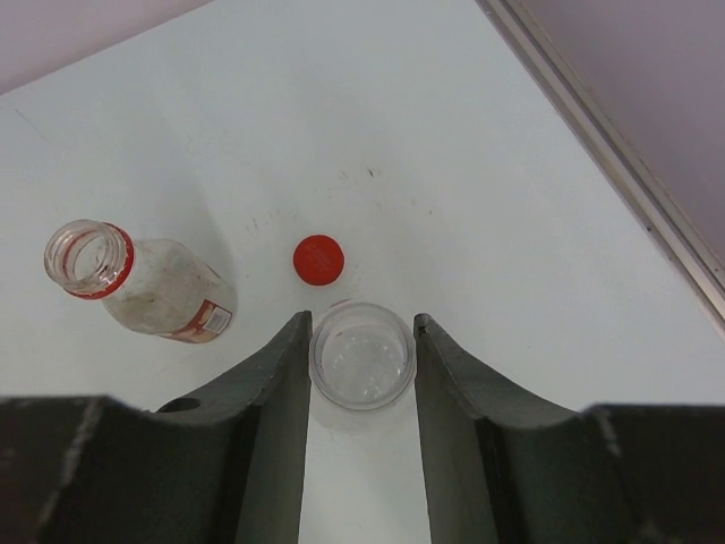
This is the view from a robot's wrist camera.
Q1. Quick one: depth of the surface at <535, 260> in millimeters? Don't use digits.
A1. Three hundred fifty-five millimetres.

Q2. Quick one: depth of the surface at <241, 236> in millimeters? Don't use digits.
A2. Three hundred sixty-five millimetres.

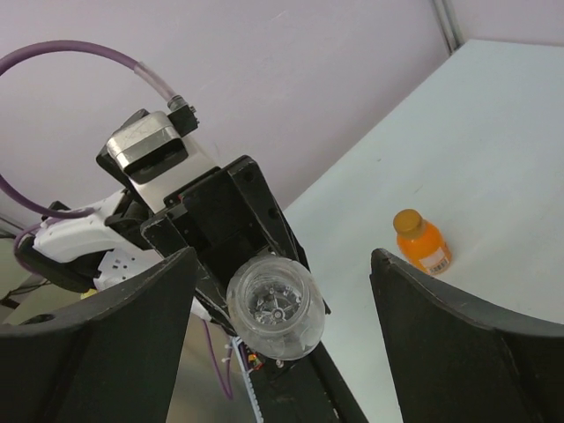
Q3. Quick one: depth of the surface at <29, 217> in millimeters? Don't use digits.
A3. Six hundred ninety-seven millimetres.

Q4. Quick one: depth of the surface at <286, 380> in millimeters? Don't use digits.
A4. Five hundred seventy-three millimetres.

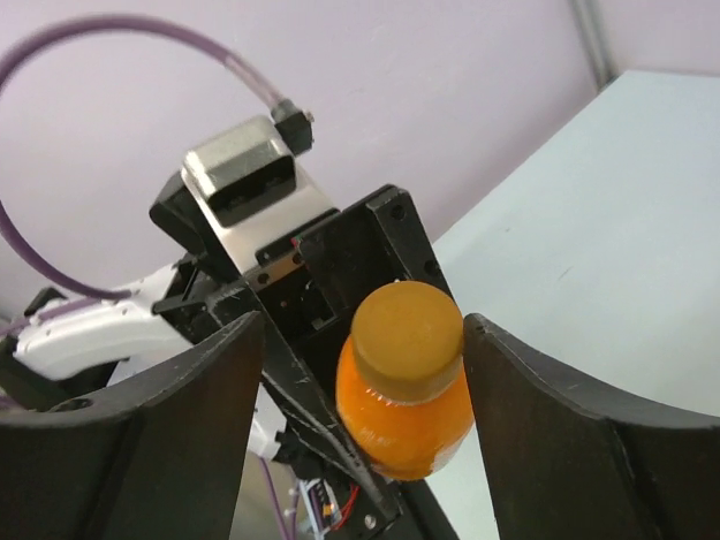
Q5. Quick one: depth of the surface at <107, 128> in millimeters? Don't use digits.
A5. Six hundred two millimetres.

Q6. Quick one: depth of the surface at <9, 101> in millimeters? Don't use digits.
A6. Five hundred fifty-three millimetres.

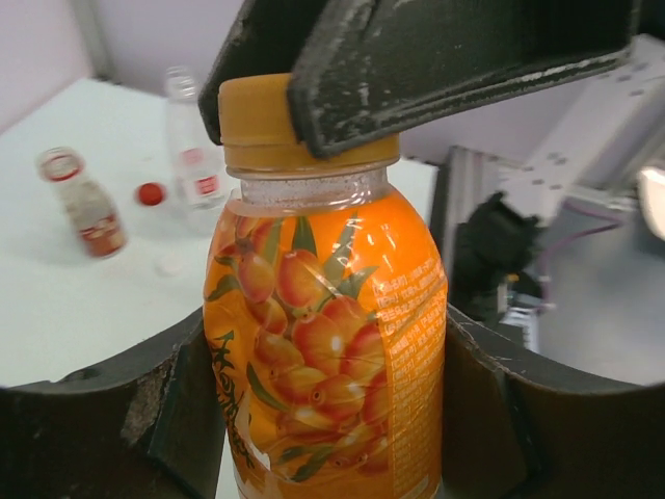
Q7. Quick one: depth of the surface at <251, 38> in millimeters? Don't use digits.
A7. One hundred six millimetres.

Q8. Quick one: depth of the surface at <627, 349> in millimeters? Don't use digits.
A8. Five hundred thirty-six millimetres.

